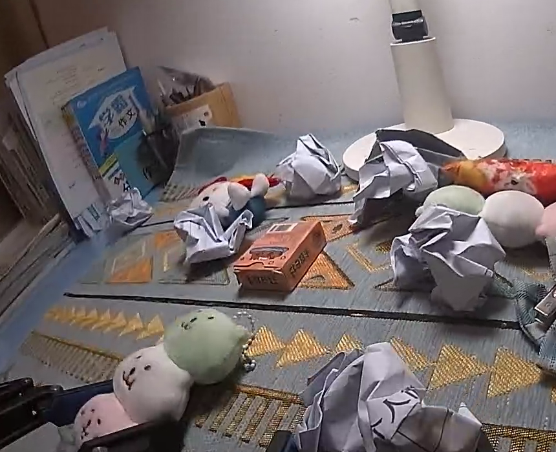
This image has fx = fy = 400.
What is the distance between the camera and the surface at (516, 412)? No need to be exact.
Somewhere near 12 centimeters.

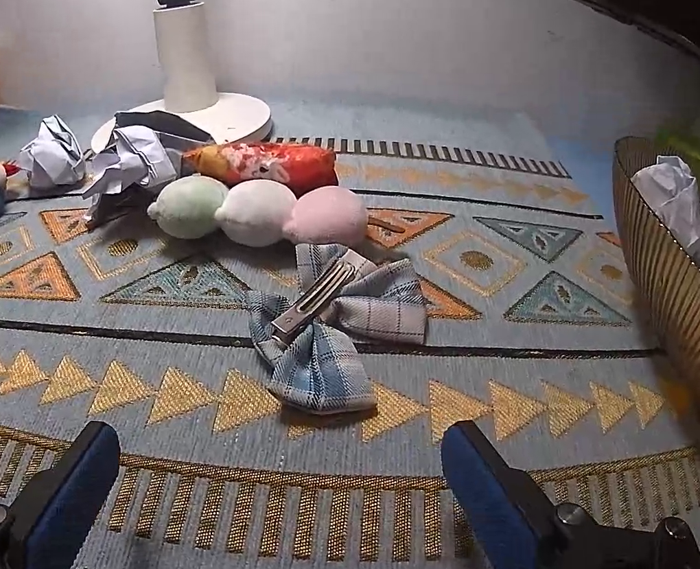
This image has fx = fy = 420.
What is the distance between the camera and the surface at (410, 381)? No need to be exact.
Somewhere near 16 centimeters.

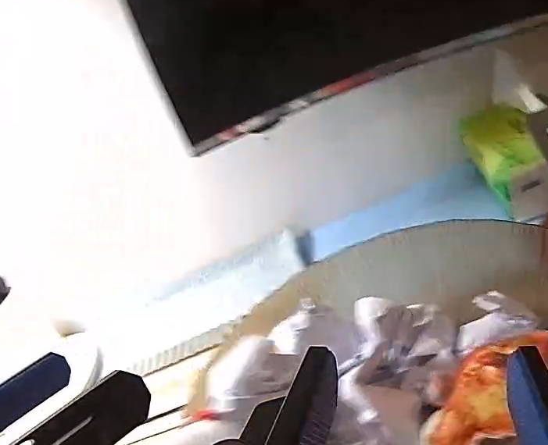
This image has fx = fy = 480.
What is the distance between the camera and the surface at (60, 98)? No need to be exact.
Somewhere near 45 centimeters.

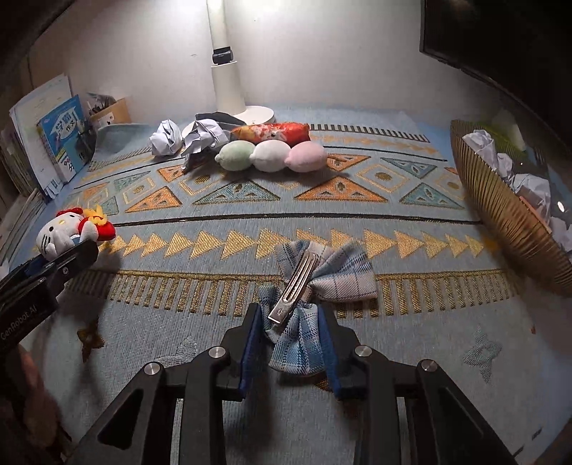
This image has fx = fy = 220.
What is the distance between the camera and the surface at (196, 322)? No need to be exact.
Somewhere near 13 centimeters.

